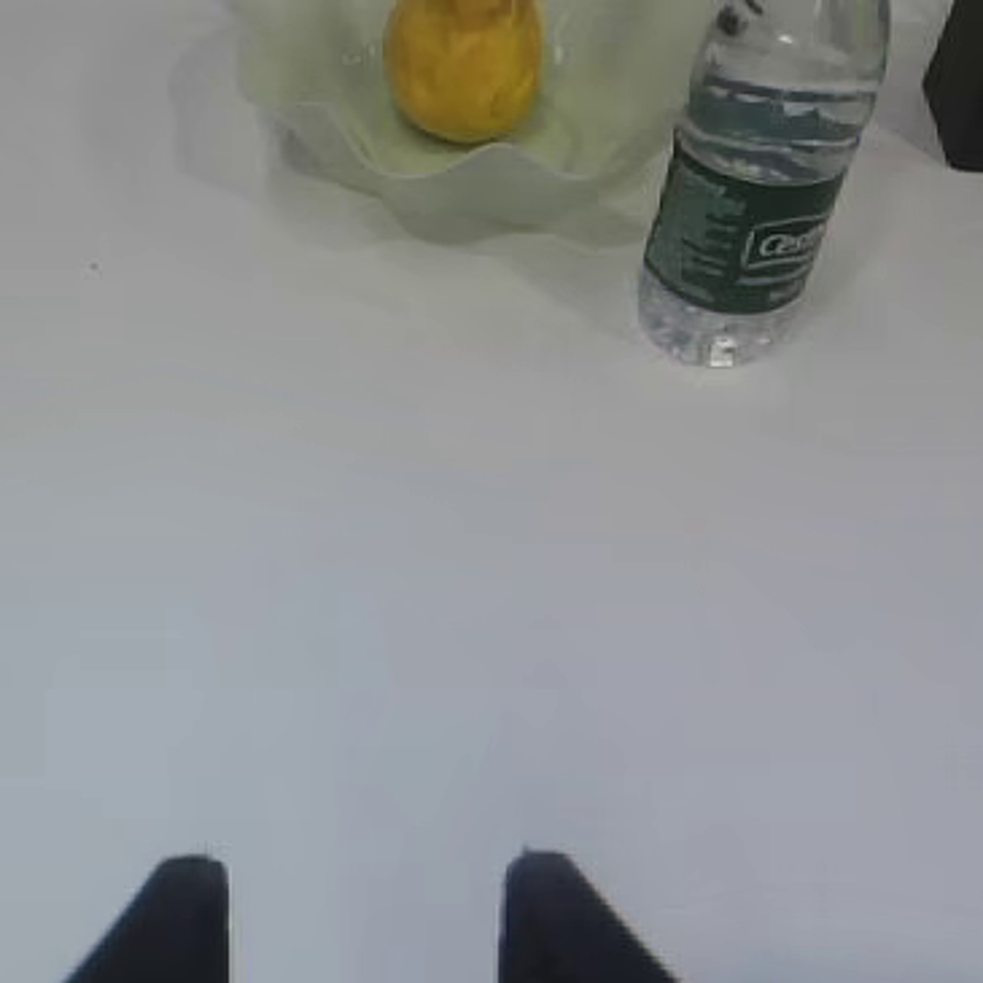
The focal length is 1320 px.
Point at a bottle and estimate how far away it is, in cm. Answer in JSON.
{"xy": [763, 189], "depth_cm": 43.8}
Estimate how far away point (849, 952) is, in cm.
35.4
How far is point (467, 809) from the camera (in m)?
0.377
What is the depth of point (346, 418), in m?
0.478
